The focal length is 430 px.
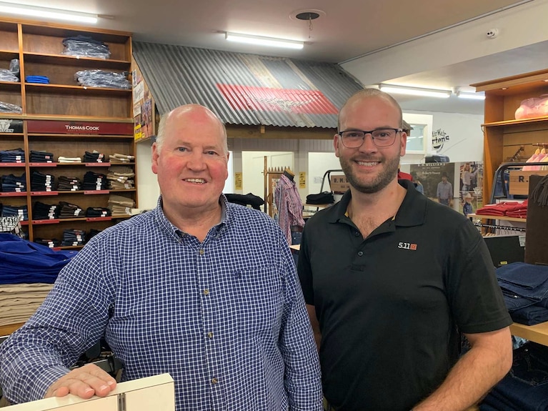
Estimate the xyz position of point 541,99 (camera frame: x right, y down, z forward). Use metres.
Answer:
(3.37, -1.33, 5.42)

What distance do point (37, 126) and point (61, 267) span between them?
4399 millimetres

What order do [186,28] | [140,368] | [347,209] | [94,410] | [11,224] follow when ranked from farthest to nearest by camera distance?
[186,28], [11,224], [347,209], [140,368], [94,410]

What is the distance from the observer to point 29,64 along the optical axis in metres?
6.04

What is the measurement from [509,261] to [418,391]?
1.36 meters

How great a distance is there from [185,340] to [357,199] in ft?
2.64

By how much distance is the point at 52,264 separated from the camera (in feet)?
6.96

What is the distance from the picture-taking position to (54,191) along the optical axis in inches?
232

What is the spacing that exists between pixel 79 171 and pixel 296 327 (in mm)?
5723

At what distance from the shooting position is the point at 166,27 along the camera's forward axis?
19.1ft

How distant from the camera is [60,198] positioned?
6.21 metres

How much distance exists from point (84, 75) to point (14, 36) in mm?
1001

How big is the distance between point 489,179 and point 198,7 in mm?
4475

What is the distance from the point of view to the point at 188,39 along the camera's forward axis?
6.43 m

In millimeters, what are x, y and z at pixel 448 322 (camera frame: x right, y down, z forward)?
(592, 395, 1468)

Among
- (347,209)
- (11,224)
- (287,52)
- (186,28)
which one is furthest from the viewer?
(287,52)

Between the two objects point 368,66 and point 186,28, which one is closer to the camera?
point 186,28

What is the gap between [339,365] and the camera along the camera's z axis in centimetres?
155

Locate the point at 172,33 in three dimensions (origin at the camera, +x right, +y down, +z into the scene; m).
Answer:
(-1.41, -2.40, 6.08)

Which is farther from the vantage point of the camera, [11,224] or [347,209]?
[11,224]

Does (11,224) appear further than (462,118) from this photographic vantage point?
No

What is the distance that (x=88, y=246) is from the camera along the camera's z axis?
1347mm

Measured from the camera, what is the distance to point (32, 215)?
5818 mm
